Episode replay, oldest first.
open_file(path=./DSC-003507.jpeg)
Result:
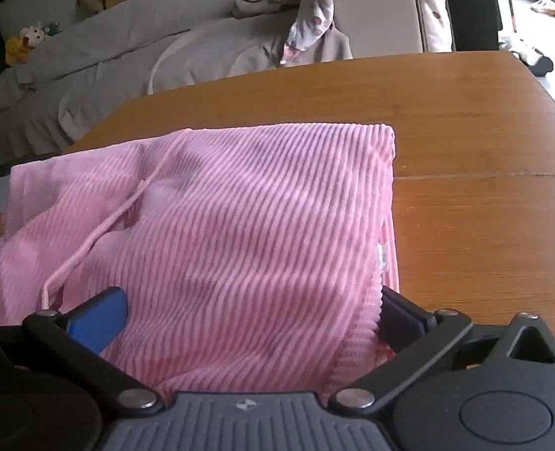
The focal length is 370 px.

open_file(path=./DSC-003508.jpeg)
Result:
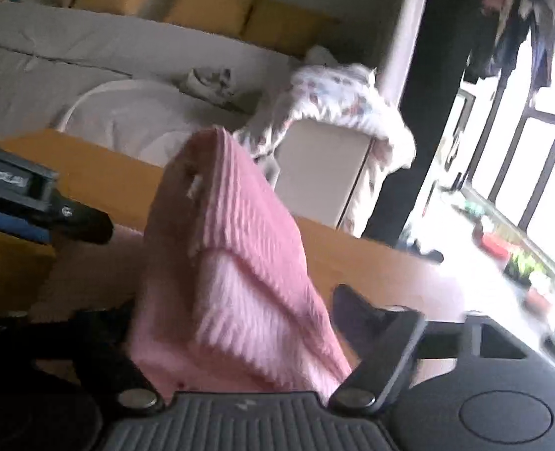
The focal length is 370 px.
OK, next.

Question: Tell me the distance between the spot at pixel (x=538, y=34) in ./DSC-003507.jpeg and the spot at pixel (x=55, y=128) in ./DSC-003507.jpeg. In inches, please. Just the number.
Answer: 114.4

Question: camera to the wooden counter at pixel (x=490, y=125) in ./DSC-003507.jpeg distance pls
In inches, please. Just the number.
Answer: 9.8

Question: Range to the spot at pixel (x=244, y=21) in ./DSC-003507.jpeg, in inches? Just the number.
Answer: 47.2

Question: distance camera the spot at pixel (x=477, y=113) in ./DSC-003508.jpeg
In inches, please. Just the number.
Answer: 138.8

